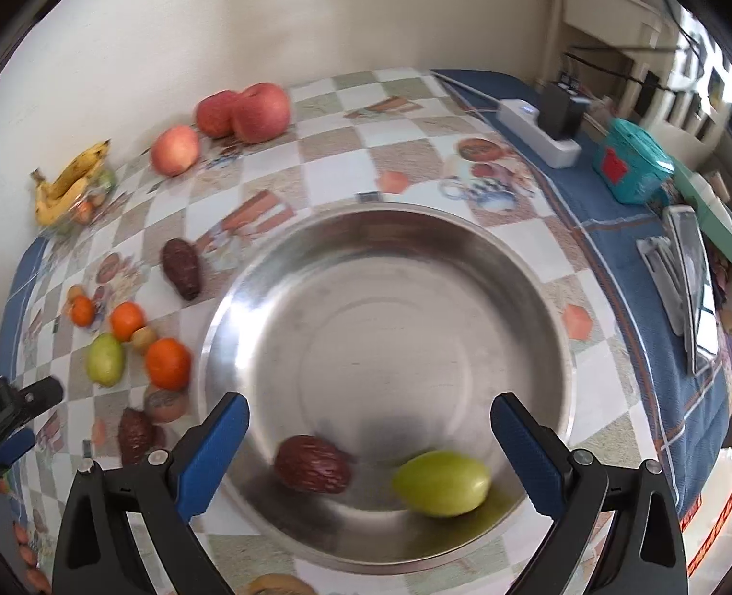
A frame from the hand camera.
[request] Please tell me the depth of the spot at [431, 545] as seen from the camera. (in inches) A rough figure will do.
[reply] 5 inches
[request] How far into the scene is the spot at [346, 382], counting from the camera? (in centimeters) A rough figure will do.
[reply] 19 centimeters
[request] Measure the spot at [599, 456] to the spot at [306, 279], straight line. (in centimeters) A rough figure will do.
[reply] 27 centimeters
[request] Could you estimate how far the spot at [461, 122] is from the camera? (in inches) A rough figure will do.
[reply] 12 inches
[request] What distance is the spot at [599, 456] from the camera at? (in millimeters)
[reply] 141 millimeters
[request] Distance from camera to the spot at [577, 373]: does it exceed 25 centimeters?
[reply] No
